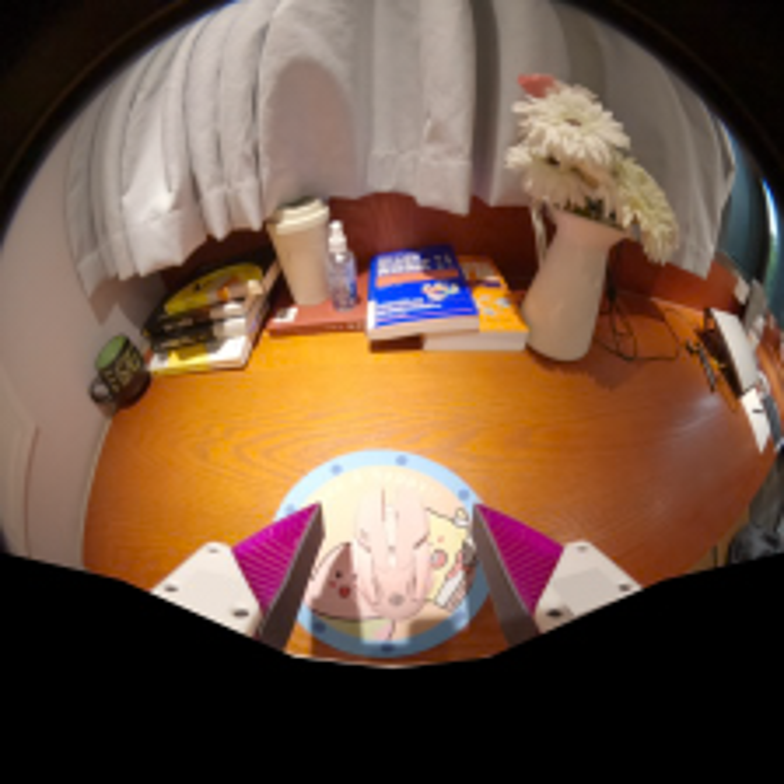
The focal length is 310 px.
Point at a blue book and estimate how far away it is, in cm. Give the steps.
Location: (425, 288)
Edge pixels: (369, 295), (466, 287)
Apparent span = √((466 - 369)² + (295 - 287)²) = 97 px
Real span ≈ 14.1 cm
Distance from the camera = focal length · real span / apparent span = 310 · 14.1 / 97 = 45.1 cm
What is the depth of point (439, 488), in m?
0.295
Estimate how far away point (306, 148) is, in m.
0.283
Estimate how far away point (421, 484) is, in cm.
29.8
